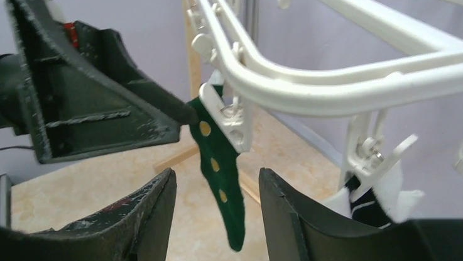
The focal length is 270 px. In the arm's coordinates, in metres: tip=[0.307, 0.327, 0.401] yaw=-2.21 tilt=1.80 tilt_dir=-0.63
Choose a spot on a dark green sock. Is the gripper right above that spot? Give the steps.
Dark green sock: at (219, 155)
Where the gripper would land: below the image
Gap right in the image ≈ -0.001 m
Gap up in the image ≈ 0.100 m
Image right, in the arm's axes = (cos(yaw), sin(yaw)) = (cos(-2.21), sin(-2.21)) = (-0.597, -0.803)
Image up, in the arm's axes = (-sin(yaw), cos(yaw)) = (0.803, -0.597)
Move = gap right × image right + gap up × image up = -0.001 × (-0.597, -0.803) + 0.100 × (0.803, -0.597) = (0.081, -0.059) m
New position = tip + move = (0.307, 0.327) + (0.081, -0.059) = (0.388, 0.268) m
Distance to move = √(0.081² + (-0.059)²) = 0.100 m
Lined up (within 0.02 m)? 0.100 ≥ 0.02, so no
